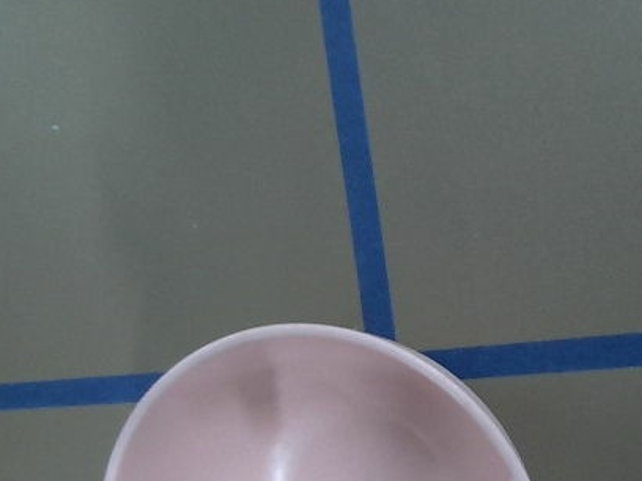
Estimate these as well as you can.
The spot at column 197, row 341 appears at a camera distance of 25 centimeters.
The real-world distance between the spot at column 154, row 376 and the spot at column 532, row 343 is approximately 13 centimeters.
The range from the camera to the spot at column 490, row 198 is 22 centimeters.
For the spot at column 532, row 343 versus the spot at column 154, row 376, closer to the camera is the spot at column 532, row 343.
The photo places the spot at column 441, row 159 at a depth of 22 centimeters.
